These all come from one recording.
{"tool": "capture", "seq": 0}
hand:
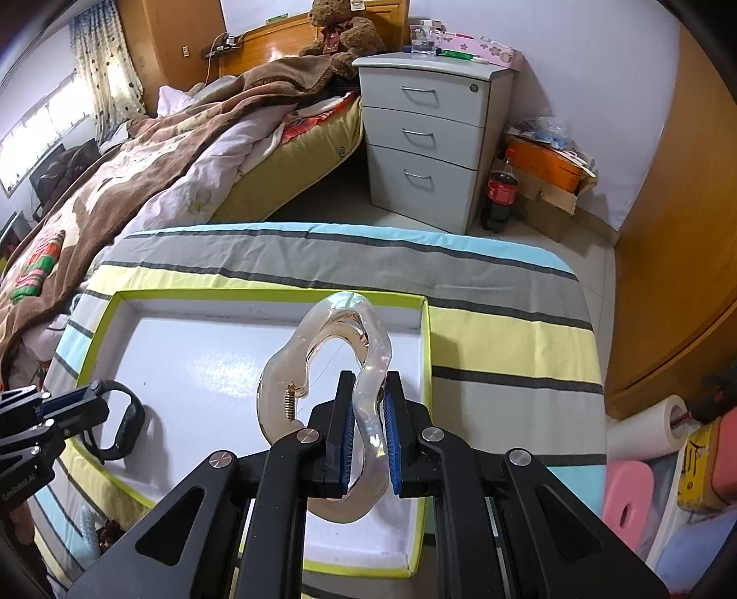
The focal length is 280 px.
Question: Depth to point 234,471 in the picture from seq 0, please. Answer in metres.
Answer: Around 0.062m.

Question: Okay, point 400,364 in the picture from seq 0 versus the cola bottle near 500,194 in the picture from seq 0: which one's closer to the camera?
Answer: Point 400,364 in the picture from seq 0, I think.

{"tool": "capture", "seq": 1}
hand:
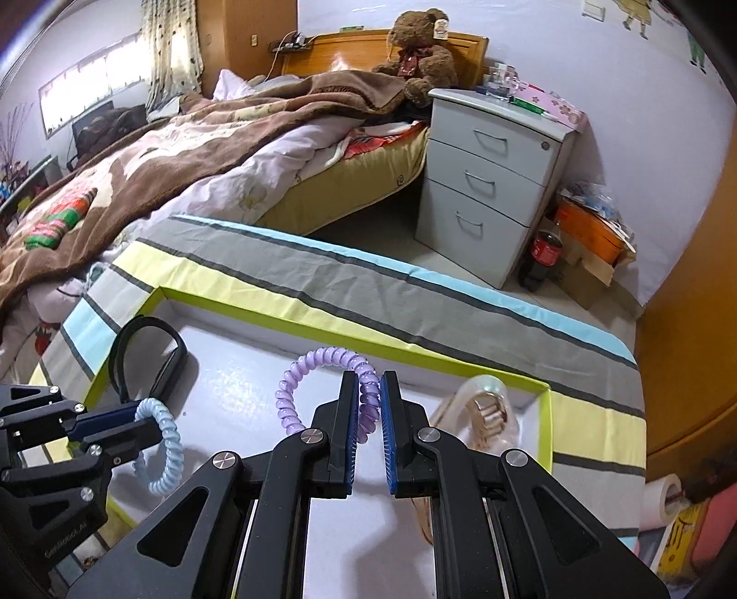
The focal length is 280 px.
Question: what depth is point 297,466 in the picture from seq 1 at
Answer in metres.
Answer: 0.065m or so.

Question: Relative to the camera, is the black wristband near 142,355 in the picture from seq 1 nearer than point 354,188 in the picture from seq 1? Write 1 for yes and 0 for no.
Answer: 1

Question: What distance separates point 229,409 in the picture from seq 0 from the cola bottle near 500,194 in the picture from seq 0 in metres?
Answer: About 0.927m, straight-line.

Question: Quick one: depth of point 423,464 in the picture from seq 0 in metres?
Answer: Estimated at 0.069m.

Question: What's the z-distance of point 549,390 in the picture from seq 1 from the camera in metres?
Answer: About 0.132m.

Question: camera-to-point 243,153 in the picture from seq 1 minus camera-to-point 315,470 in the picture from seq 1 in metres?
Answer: About 0.494m.

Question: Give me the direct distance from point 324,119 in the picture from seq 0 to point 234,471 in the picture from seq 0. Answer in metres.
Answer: Around 0.903m, point to point.

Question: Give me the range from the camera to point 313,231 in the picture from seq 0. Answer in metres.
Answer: It's 0.247m away.

